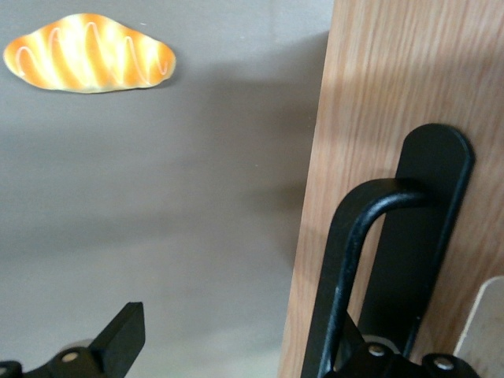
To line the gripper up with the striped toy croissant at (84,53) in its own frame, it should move 12.9 cm left and 15.2 cm up.
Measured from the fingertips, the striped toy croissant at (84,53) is 23.1 cm away.
